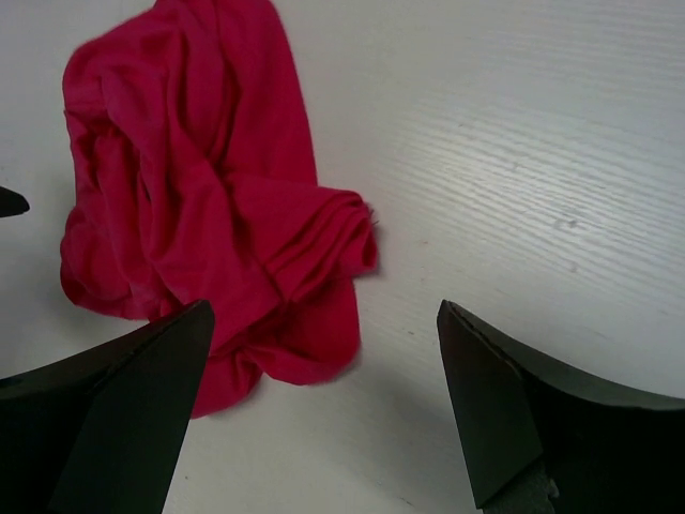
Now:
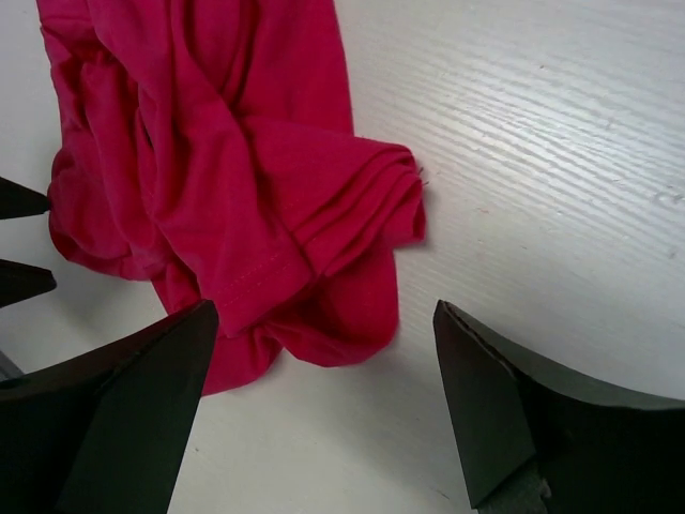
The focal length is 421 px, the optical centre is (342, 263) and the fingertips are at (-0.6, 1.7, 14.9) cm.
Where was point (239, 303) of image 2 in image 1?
[219, 325]
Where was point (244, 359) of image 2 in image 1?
[227, 382]
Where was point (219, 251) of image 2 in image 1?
[203, 282]
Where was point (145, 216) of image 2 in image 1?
[143, 260]
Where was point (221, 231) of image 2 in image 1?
[204, 266]
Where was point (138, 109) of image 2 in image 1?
[140, 171]
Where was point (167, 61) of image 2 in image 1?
[163, 132]
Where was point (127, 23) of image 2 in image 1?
[133, 105]
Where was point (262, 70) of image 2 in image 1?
[242, 136]
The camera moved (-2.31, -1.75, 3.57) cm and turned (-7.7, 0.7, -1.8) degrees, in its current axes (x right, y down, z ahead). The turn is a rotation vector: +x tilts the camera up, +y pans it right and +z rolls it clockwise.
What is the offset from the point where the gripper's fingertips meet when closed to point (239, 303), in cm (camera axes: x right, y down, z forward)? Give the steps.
In image 1: (219, 325)
Lens distortion: small
Without the rotation = (219, 325) rotated by (7.7, -0.7, 1.8) degrees = (214, 264)
Shift in y = 264 - 303 = -39 px
Pixels from centre = 264 - 263 = 1 px
Depth = (focal length · move down - pixels from centre · move ahead) / shift = (421 · (-1.75) - 1 · 3.57) / (-39) = (-736.75 - 3.57) / (-39) = -740.32 / (-39) = 19.0 cm
Right of the camera = (x - centre x) · depth / focal length = (239 - 342) · 19.0 / 421 = -4.6 cm
Down from the camera = (y - centre y) · depth / focal length = (303 - 263) · 19.0 / 421 = 1.8 cm
From the fingertips = (right, down, depth) - fingertips = (-4.6, 1.8, 19.0) - (-0.6, 1.7, 14.9) = (-4.0, 0.1, 4.1) cm
Between the fingers? no
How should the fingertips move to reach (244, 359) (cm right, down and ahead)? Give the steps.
In image 1: (227, 382)
Lens distortion: small
Without the rotation = (227, 382) rotated by (7.7, -0.7, 1.8) degrees = (222, 319)
Shift in y = 319 - 359 = -40 px
Pixels from centre = 319 - 263 = 56 px
Depth = (focal length · move down - pixels from centre · move ahead) / shift = (421 · (-1.75) - 56 · 3.57) / (-40) = (-736.75 - 199.92) / (-40) = -936.67 / (-40) = 23.4 cm
Right of the camera = (x - centre x) · depth / focal length = (244 - 342) · 23.4 / 421 = -5.4 cm
Down from the camera = (y - centre y) · depth / focal length = (359 - 263) · 23.4 / 421 = 5.3 cm
From the fingertips = (right, down, depth) - fingertips = (-5.4, 5.3, 23.4) - (-0.6, 1.7, 14.9) = (-4.8, 3.6, 8.5) cm
Between the fingers? no
